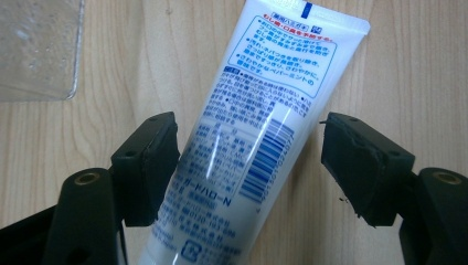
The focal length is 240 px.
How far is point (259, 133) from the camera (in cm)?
9.4
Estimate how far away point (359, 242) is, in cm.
11.0
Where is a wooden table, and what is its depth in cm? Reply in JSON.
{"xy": [419, 83], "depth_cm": 11.4}
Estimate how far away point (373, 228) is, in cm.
11.0
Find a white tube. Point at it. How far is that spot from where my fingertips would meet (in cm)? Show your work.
Where the fingertips would meet: at (255, 136), depth ≈ 11.2 cm
White tube: at (259, 127), depth ≈ 9.5 cm
Forward = object depth - fingertip depth = 9.5 - 11.2 = -1.7 cm
Right of the fingertips ≈ 0.0 cm
Down from the fingertips ≈ -0.4 cm
Total distance = sqrt(forward^2 + right^2 + down^2) = sqrt((-1.7)^2 + 0.0^2 + (-0.4)^2) = 1.7 cm
